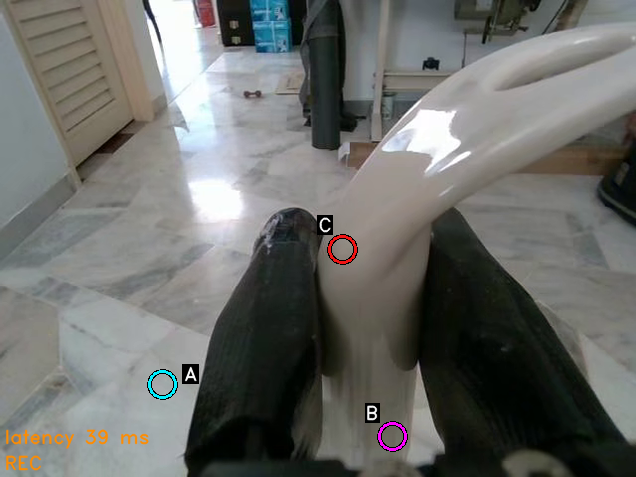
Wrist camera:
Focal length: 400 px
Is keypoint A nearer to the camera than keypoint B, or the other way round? Keypoint B.
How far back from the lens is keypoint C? 6.4 cm.
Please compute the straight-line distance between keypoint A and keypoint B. 87.2 cm.
